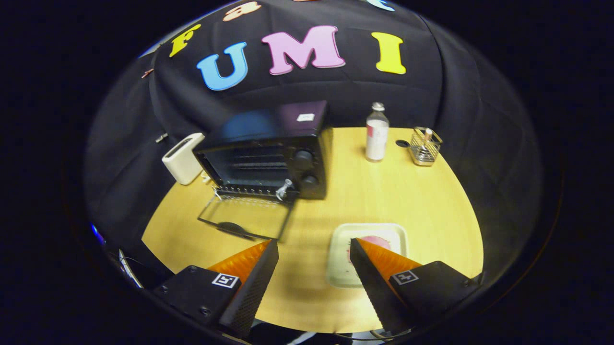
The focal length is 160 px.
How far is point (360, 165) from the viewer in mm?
454

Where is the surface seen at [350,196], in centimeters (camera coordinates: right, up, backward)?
(9.6, -4.9, -37.4)

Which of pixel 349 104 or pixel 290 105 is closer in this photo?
pixel 290 105

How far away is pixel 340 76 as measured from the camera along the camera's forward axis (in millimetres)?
578

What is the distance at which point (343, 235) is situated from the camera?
0.30 metres

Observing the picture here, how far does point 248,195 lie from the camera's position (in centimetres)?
38.6

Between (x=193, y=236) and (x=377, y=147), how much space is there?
2.061 feet

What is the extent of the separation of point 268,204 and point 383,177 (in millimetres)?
319

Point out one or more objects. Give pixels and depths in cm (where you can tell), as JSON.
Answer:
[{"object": "wire holder", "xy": [425, 146]}, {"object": "small dark disc", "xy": [402, 143], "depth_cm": 51.3}, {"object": "black toaster oven", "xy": [268, 153], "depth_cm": 47.8}, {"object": "clear bottle", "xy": [376, 134]}, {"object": "pale square plate", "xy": [341, 268], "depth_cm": 24.3}, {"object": "wooden table", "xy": [383, 201], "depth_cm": 34.1}]

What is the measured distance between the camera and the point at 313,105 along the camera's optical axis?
14.73 inches

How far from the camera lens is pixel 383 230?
286 millimetres

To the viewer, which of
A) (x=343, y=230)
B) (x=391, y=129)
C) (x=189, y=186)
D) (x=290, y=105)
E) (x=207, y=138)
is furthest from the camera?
(x=391, y=129)

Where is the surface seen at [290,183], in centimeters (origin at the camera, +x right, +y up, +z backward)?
(-4.5, -1.1, -35.0)

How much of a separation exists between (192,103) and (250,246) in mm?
1011

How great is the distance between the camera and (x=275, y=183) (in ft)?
1.38

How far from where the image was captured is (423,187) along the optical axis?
342 mm

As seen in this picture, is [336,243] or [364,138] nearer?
[336,243]

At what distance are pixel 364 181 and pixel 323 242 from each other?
211mm
